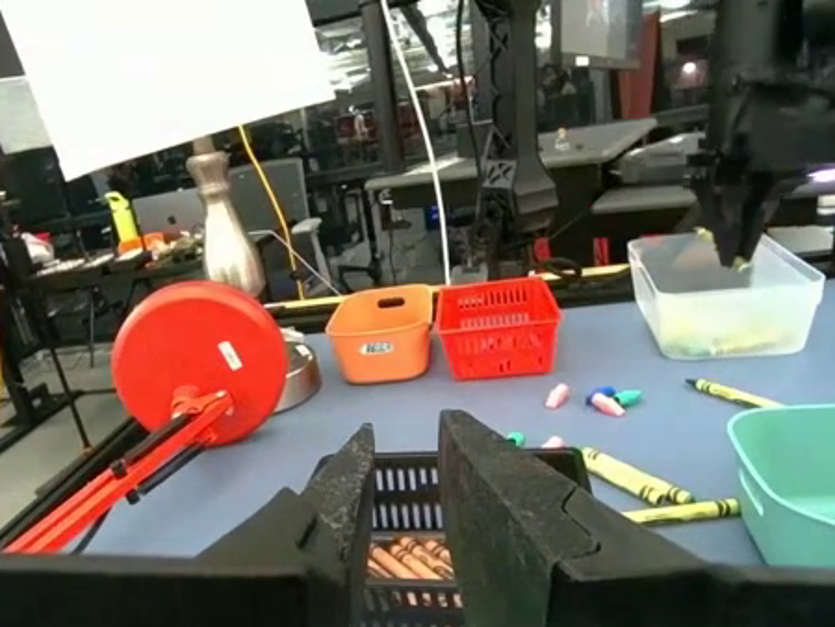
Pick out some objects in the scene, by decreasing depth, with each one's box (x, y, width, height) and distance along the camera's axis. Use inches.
- orange plastic bin: [327, 286, 105, 98], 22.8 in
- clear plastic container: [629, 234, 195, 126], 20.1 in
- red round disc: [111, 280, 177, 163], 19.4 in
- yellow crayon: [685, 378, 96, 30], 18.5 in
- yellow crayon: [581, 447, 113, 58], 14.4 in
- yellow crayon: [623, 499, 117, 26], 13.4 in

